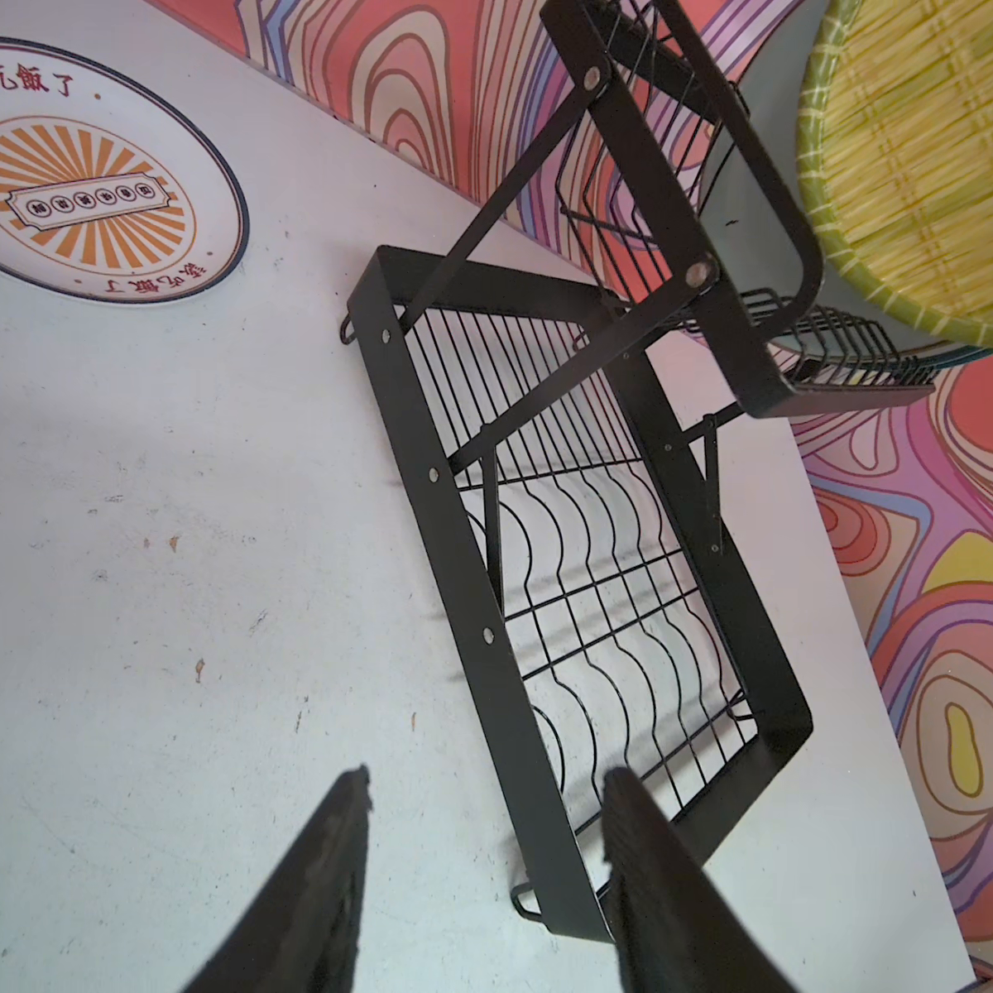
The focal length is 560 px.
<question>Camera's-eye view: which sideways move, left or right, would carry the gripper clear of the orange sunburst @ column 26, row 153?</question>
<answer>Right</answer>
<question>If the camera had to face the orange sunburst @ column 26, row 153 squarely, which way would it rotate, left or right?</question>
<answer>Left</answer>
